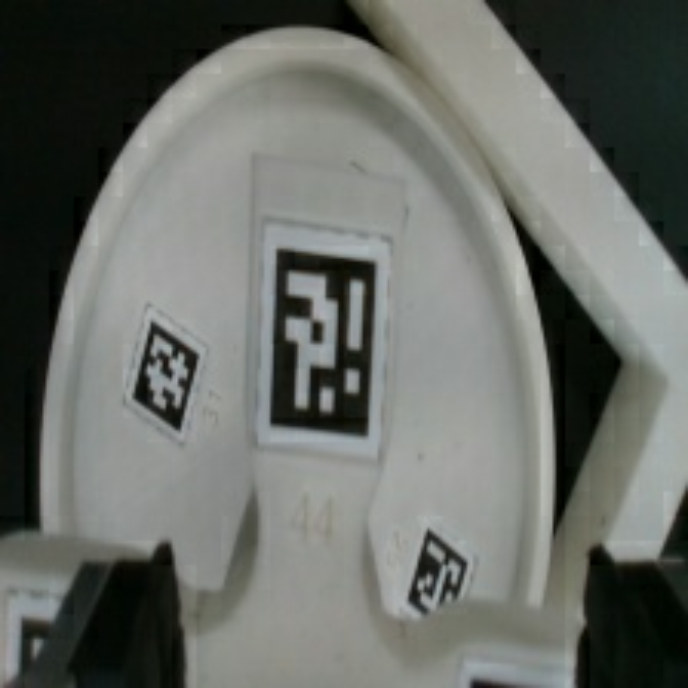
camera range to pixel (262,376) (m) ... 0.095
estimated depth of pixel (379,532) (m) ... 0.209
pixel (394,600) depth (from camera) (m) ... 0.211
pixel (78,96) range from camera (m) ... 0.192
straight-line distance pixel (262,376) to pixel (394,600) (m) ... 0.136
